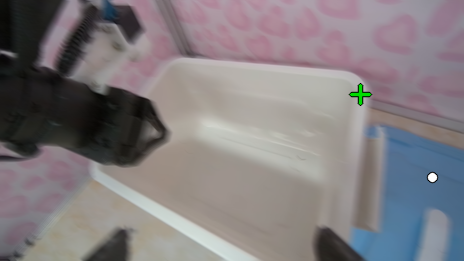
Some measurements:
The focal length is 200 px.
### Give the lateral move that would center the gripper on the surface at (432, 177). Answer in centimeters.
31.9 right

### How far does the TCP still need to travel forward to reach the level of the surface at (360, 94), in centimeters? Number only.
15.5

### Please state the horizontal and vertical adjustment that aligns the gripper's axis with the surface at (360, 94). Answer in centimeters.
16.1 right, 1.4 up

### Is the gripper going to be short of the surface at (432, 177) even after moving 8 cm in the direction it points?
Yes.

